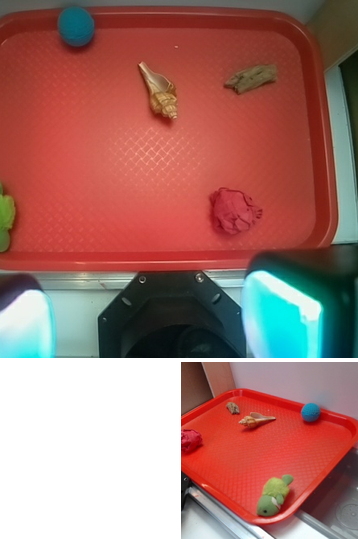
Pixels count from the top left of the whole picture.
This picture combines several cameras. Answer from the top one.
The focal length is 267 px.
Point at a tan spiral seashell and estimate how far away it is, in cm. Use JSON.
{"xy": [159, 90], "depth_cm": 28.3}
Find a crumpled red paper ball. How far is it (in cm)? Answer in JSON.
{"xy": [234, 211], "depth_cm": 26.7}
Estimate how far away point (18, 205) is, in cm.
28.0
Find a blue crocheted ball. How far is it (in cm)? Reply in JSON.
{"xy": [76, 26], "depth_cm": 27.2}
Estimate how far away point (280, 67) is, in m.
0.304
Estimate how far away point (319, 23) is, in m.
0.279
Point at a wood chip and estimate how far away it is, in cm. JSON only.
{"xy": [251, 78], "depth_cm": 29.5}
